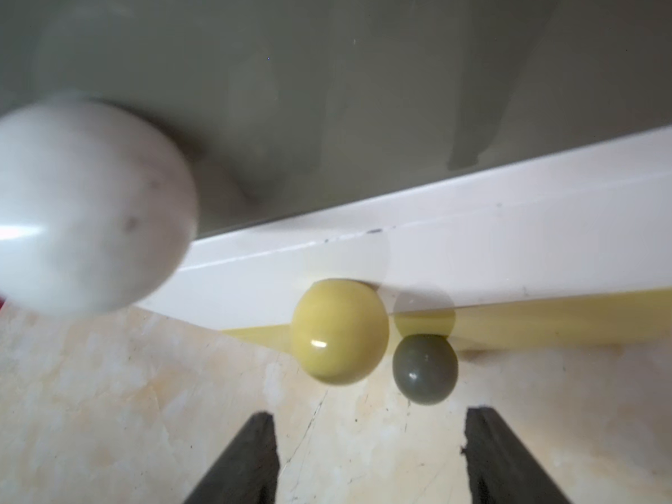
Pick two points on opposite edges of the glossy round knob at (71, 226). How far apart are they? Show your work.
Real size ≈ 2.6 cm
Edges: (71, 101), (71, 314)
Size in the image = 314 − 101 = 213 px
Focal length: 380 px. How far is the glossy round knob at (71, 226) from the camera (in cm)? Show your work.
Depth = focal length × real size ÷ size in the image = 380 × 2.6 ÷ 213 = 4.6 cm
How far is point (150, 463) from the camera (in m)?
0.27
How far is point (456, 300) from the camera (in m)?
0.12
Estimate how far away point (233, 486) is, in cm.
7.2
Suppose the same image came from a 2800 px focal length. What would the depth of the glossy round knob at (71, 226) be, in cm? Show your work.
Depth = focal length × real size ÷ size in the image = 2800 × 2.6 ÷ 213 = 34.2 cm
